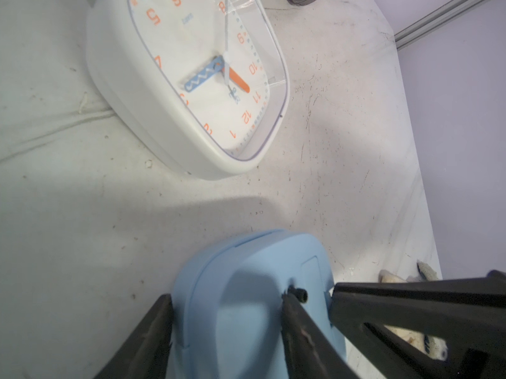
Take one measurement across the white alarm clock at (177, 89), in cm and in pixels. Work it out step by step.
Real span ≈ 10.1 cm
Edges: (99, 89), (289, 89)
Span in pixels = 289 − 99 = 190 px
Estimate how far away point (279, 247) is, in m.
0.103
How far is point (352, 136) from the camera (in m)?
0.282
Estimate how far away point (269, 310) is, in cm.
9.2
